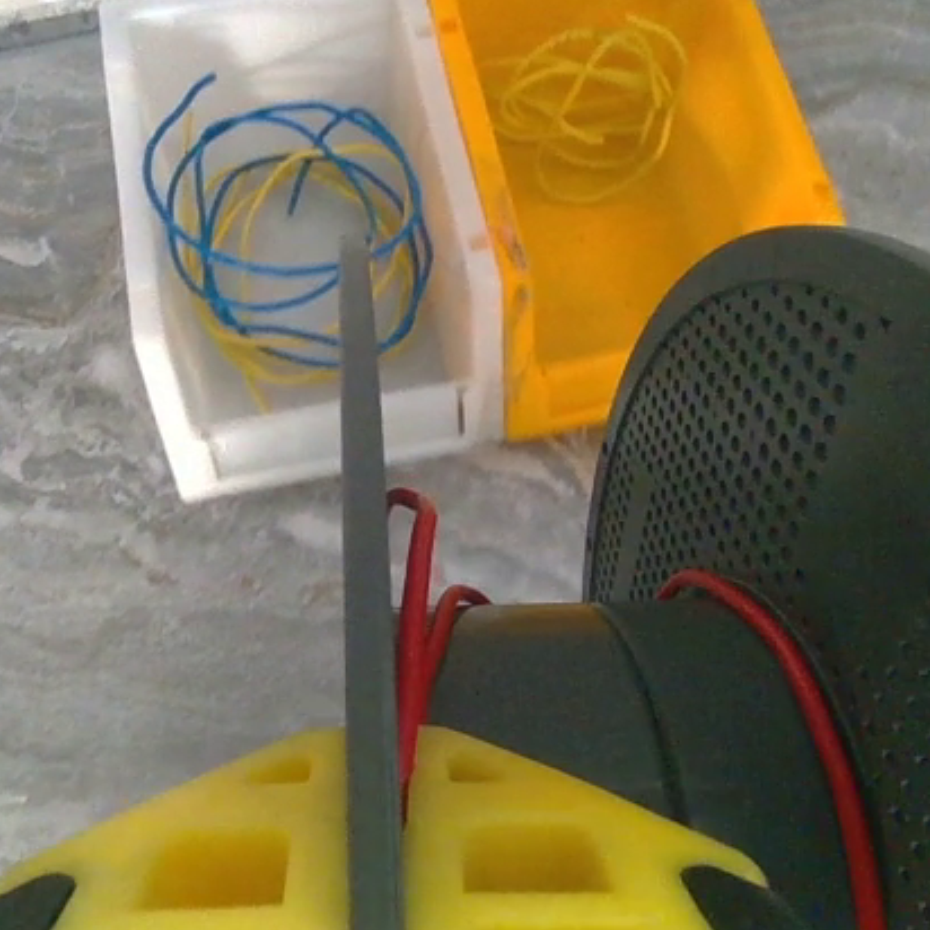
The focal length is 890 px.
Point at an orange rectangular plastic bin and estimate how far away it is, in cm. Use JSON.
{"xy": [588, 272], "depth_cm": 37.8}
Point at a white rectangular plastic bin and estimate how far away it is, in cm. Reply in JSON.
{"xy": [337, 34], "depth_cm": 34.8}
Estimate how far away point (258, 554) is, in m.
0.345
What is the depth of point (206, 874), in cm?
7.2
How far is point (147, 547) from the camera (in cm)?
34.5
